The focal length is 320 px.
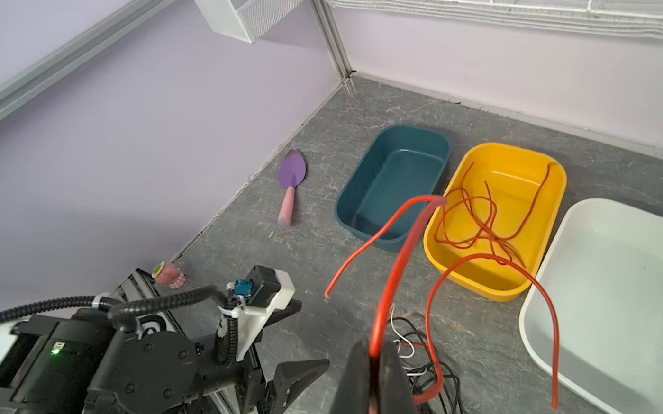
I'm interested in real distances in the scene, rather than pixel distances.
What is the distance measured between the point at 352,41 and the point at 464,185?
1.744 ft

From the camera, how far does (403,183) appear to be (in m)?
0.641

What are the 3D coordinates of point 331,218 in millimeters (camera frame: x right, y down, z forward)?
(4, 19, 670)

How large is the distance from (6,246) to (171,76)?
385mm

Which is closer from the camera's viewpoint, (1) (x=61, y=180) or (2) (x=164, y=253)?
(1) (x=61, y=180)

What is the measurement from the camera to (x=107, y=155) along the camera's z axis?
0.659 metres

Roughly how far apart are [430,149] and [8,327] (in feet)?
2.018

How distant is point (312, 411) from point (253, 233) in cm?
35.5

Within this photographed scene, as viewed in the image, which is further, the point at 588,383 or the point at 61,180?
the point at 61,180

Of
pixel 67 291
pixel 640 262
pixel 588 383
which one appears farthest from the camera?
pixel 67 291

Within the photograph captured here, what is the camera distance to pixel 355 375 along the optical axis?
3.16 inches

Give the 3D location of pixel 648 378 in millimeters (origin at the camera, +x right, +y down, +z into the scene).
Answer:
(380, 193, 353)

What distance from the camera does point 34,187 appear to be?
2.014 ft

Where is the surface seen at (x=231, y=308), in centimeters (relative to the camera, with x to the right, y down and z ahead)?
(-9.9, 9.5, 35.3)

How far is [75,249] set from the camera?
0.696 meters

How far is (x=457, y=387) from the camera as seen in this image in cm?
43.5

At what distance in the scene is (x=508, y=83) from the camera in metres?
0.612

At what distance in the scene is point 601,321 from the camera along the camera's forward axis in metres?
0.399

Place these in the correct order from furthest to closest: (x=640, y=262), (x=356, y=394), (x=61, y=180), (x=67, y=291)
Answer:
(x=67, y=291) > (x=61, y=180) > (x=640, y=262) > (x=356, y=394)

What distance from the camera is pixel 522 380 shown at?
1.344ft

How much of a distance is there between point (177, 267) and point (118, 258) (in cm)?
13.9

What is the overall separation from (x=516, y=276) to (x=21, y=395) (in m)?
0.561
